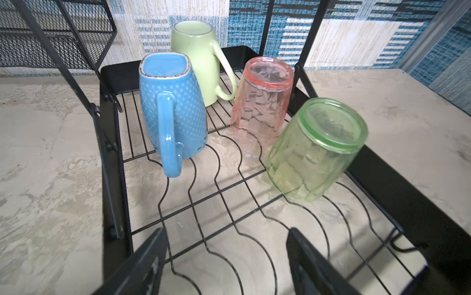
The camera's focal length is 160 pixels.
To shift a digital zoom from framing the faceted pink tumbler to framing the blue mug at 174,111, which horizontal direction must the view pan in the image, left or right? Answer: left
Interpolating halfway from the blue mug at 174,111 toward the faceted pink tumbler, is the new point to the right or left of where you started? Answer: right
